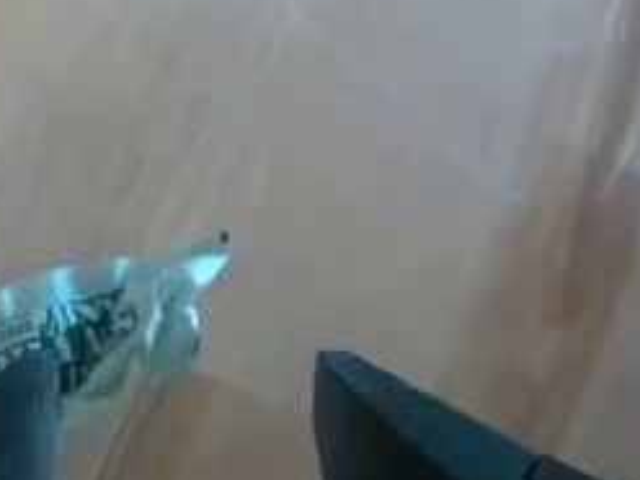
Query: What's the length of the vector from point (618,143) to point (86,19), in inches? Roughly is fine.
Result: 4 inches.
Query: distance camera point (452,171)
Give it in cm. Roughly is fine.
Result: 15 centimeters.
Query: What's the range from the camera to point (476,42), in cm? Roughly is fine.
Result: 16 centimeters.
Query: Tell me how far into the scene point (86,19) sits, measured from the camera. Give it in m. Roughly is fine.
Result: 0.14 meters.
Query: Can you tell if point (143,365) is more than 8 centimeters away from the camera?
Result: Yes.
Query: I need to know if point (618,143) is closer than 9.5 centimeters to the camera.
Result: No.
